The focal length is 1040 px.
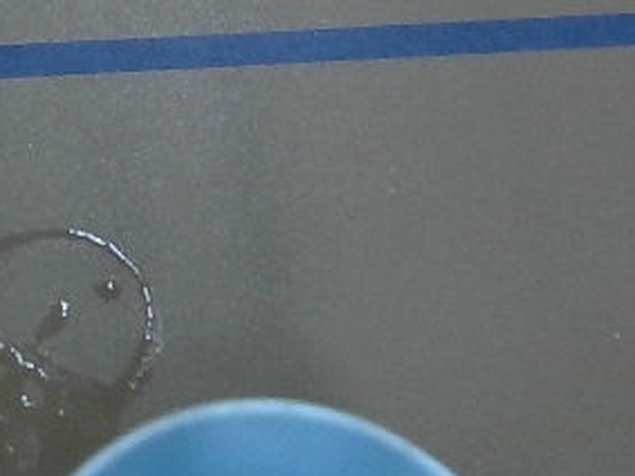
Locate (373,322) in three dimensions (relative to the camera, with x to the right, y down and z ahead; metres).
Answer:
(0.012, 0.019, 0.240)

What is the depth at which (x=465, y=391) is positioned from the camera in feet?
0.775

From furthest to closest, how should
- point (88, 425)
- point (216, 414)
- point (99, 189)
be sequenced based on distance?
point (99, 189), point (88, 425), point (216, 414)

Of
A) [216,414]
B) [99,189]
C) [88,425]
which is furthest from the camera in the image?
[99,189]

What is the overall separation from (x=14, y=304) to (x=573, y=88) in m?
0.149

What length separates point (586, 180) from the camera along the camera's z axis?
0.261 metres

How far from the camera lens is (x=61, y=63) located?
256mm

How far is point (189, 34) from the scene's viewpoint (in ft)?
0.866

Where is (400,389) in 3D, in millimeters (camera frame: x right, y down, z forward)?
(18, 33, 235)

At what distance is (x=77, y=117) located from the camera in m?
0.251

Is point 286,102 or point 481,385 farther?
point 286,102

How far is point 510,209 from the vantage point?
25.5 cm

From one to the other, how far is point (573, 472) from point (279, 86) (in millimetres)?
111

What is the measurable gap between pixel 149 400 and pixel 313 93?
8.8 centimetres

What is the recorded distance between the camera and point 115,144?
0.249 meters

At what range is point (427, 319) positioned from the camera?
0.793 ft

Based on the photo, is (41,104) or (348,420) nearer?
(348,420)

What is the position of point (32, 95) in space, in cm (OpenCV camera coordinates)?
(-7.1, -3.6, 25.2)

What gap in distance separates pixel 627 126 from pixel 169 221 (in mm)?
117

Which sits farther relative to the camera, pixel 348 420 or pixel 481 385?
pixel 481 385

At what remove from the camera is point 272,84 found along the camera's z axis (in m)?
0.261

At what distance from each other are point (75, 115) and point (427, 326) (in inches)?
3.87

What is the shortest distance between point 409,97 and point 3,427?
12.7 cm
